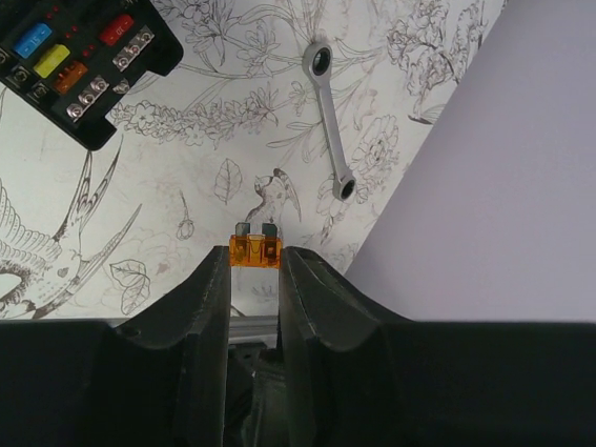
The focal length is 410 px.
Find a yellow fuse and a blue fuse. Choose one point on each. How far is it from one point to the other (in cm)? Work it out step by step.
Yellow fuse: pixel (55, 57), depth ~ 20.6 cm
Blue fuse: pixel (36, 36), depth ~ 19.6 cm
Offset in the image plane ~ 0.8 cm
Depth offset = 20.6 - 19.6 = 1.0 cm
Total distance = sqrt(offset in the image plane**2 + depth offset**2) = sqrt(0.8**2 + 1.0**2) = 1.3 cm
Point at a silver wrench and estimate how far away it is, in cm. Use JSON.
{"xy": [316, 62], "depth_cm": 39.3}
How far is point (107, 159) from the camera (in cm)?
29.2
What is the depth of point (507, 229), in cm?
63.8
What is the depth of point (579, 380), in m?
0.031
